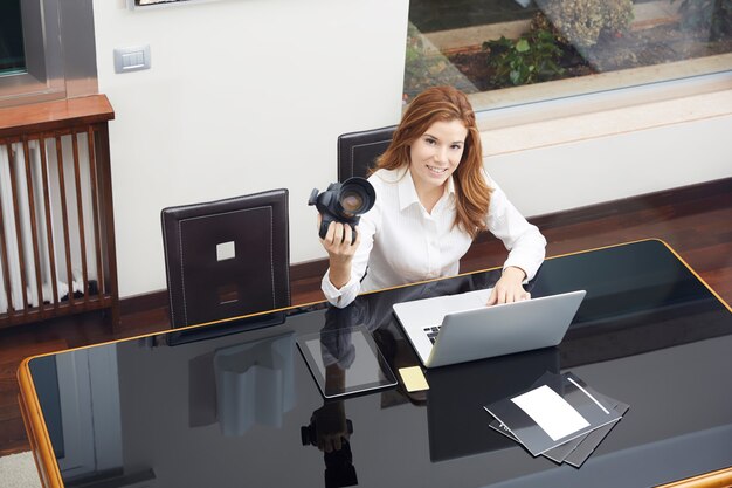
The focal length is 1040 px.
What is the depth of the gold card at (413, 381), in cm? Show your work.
Opposite edges: (409, 366), (417, 392)
Real size ≈ 6.6 cm
Apparent size = √((417 − 409)² + (392 − 366)²) = 27 px
Distance = focal length × real size / apparent size = 1040 × 6.6 / 27 = 254.2 cm
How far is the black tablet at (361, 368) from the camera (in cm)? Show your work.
Opposite edges: (296, 340), (397, 383)
Real size ≈ 27.1 cm
Apparent size = √((397 − 296)² + (383 − 340)²) = 110 px
Distance = focal length × real size / apparent size = 1040 × 27.1 / 110 = 256.2 cm
